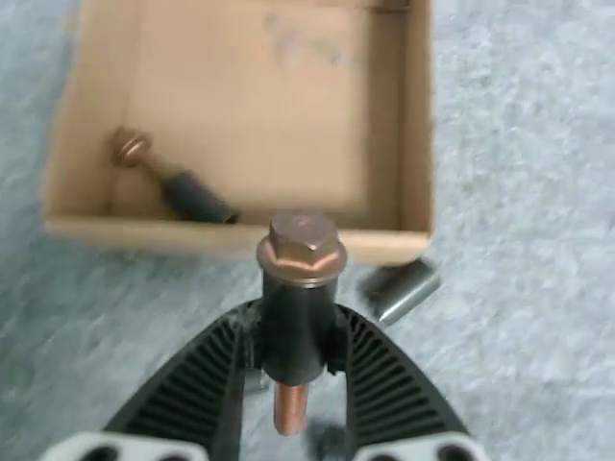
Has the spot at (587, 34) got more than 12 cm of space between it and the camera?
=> Yes
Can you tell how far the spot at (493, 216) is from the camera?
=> 23.7 cm
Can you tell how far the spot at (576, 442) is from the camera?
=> 20.9 cm
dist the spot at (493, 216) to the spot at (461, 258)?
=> 3.1 cm
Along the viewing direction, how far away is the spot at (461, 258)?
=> 23.0 cm
